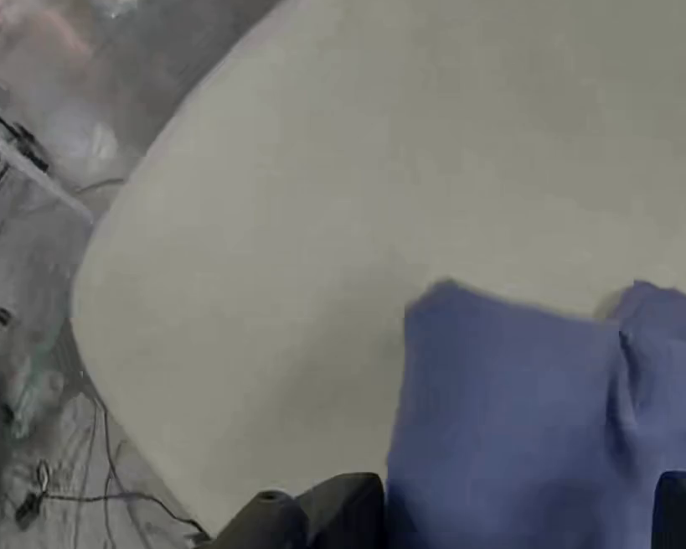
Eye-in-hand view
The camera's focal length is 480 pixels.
[request] Does the camera see the spot at (x=263, y=277) from a shorter distance than the spot at (x=229, y=113)? Answer yes or no.
[reply] yes
[request] When you look at this picture and think about how far things are from the camera, which would you say is nearer, the spot at (x=251, y=297) or the spot at (x=344, y=390)?
[reply] Closer: the spot at (x=344, y=390)
[request] How far from the camera would you say the spot at (x=510, y=237) is?
[reply] The spot at (x=510, y=237) sits about 0.208 m away.
[request] Can you tell how far the spot at (x=301, y=85) is from the camera?
[reply] Close to 0.289 m.
[request] Is distance camera to the spot at (x=679, y=230) smaller than 0.39 m? Answer yes or no.
[reply] yes
[request] Could you tell me how far apart the spot at (x=679, y=230) and the spot at (x=263, y=277) really are?
[reply] 0.209 m or so.
[request] Give the 3D distance separating the spot at (x=344, y=390) and the spot at (x=251, y=297).
[reply] ~0.072 m
